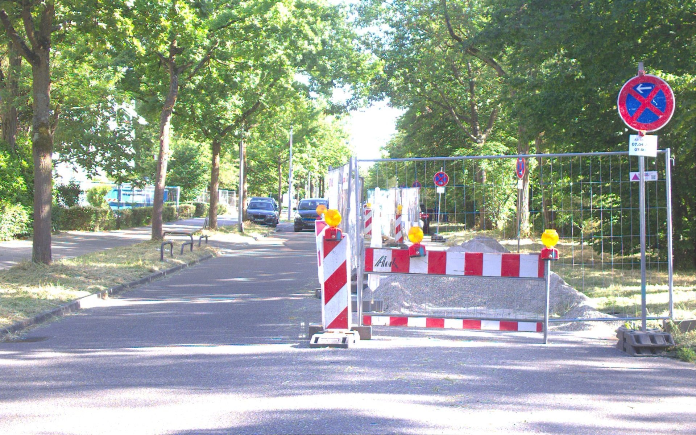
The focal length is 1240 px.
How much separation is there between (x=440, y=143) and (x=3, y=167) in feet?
108

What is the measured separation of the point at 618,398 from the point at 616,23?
11.0 metres

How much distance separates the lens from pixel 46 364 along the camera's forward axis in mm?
12065

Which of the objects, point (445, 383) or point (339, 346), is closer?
point (445, 383)

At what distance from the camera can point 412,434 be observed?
811 cm

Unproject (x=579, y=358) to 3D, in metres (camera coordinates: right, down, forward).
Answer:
(2.36, 1.46, 12.56)

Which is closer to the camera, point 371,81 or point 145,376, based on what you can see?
point 145,376

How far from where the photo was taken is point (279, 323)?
51.7ft

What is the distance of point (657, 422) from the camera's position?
8.89 m

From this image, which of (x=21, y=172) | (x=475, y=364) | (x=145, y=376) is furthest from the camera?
(x=21, y=172)

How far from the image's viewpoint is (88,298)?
61.7 ft

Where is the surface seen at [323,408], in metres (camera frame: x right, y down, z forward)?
(-0.16, 1.43, 9.17)

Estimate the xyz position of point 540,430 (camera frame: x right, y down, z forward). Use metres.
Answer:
(1.31, 1.46, 8.38)

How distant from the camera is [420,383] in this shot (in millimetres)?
10514

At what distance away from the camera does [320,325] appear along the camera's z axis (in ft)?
50.9

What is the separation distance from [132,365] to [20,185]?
2740 centimetres

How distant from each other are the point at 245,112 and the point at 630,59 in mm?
25277

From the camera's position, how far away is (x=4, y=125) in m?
43.7

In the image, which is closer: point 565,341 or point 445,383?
point 445,383

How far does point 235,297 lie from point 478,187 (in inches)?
1633

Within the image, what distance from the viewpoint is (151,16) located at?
24.5 m

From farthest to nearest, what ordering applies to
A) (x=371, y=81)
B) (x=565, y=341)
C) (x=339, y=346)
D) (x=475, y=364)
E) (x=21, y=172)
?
(x=371, y=81)
(x=21, y=172)
(x=565, y=341)
(x=339, y=346)
(x=475, y=364)

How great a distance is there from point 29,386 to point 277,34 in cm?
2543
